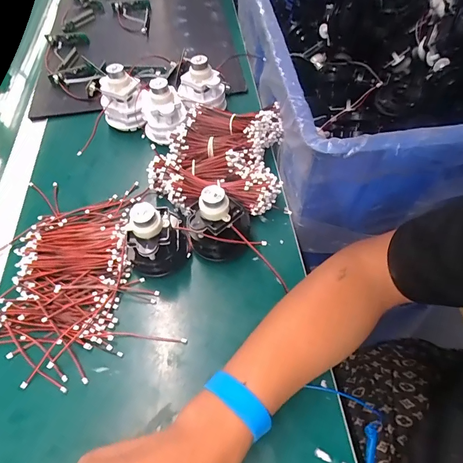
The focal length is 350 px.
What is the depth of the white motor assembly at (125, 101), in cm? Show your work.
Edges: (117, 63), (125, 131)
Actual span ~ 10.1 cm
Span in the image = sqrt((125 - 117)**2 + (131 - 63)**2) = 68 px
Depth = focal length * actual span / span in the image = 350 * 10.1 / 68 = 52.0 cm
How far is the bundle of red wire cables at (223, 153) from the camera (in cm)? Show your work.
Edges: (148, 182), (281, 183)
Actual span ~ 17.8 cm
Span in the image = sqrt((281 - 148)**2 + (183 - 182)**2) = 133 px
Depth = focal length * actual span / span in the image = 350 * 17.8 / 133 = 46.8 cm
